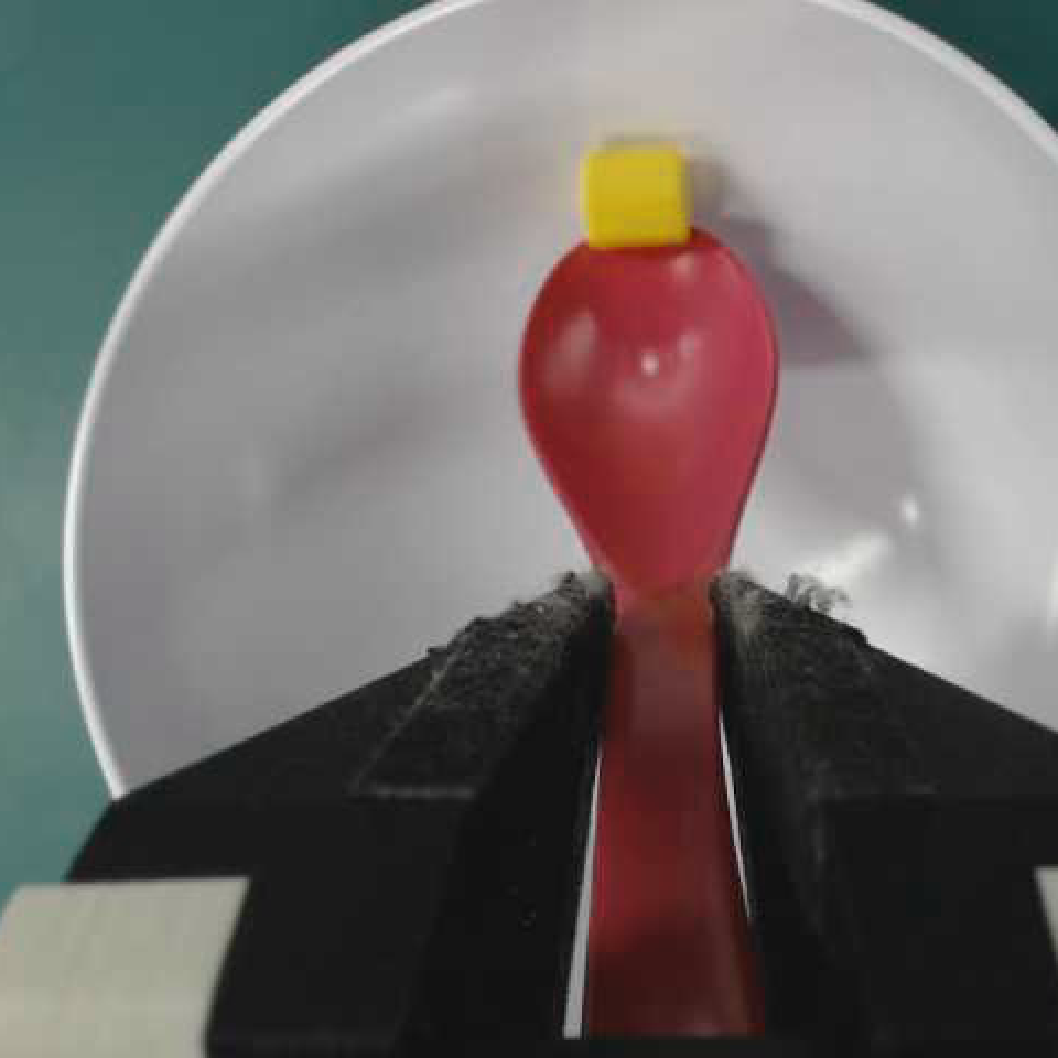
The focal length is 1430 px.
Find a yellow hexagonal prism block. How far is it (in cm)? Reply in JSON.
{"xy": [635, 195], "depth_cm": 20.0}
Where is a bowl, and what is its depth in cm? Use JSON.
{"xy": [254, 441], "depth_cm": 21.8}
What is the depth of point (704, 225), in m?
0.23
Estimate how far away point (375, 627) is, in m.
0.23
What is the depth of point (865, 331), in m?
0.23
